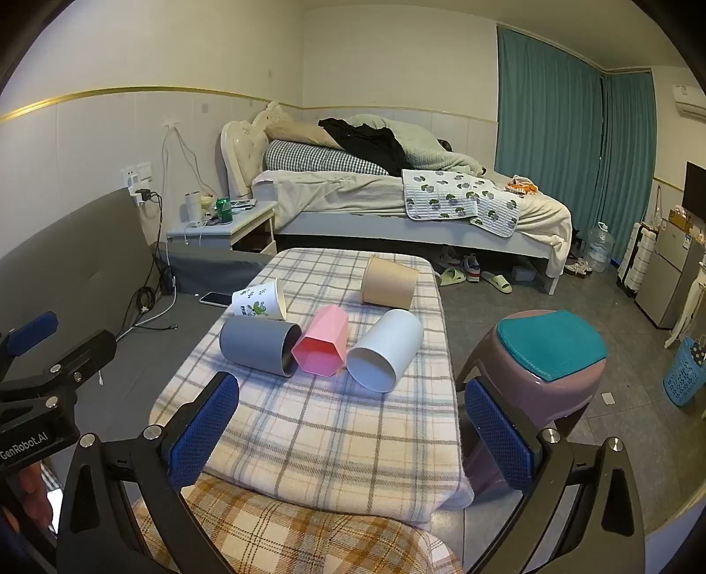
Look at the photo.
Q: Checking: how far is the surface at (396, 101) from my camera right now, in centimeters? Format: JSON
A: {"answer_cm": 223.0}
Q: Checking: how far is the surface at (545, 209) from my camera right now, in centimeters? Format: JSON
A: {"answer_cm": 123.2}
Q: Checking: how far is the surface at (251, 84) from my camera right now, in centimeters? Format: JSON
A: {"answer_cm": 140.5}
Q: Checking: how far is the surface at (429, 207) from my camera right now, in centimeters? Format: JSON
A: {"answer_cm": 135.4}
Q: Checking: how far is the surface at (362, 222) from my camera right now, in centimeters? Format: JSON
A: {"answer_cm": 144.7}
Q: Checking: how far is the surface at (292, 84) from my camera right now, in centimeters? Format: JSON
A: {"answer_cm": 201.9}
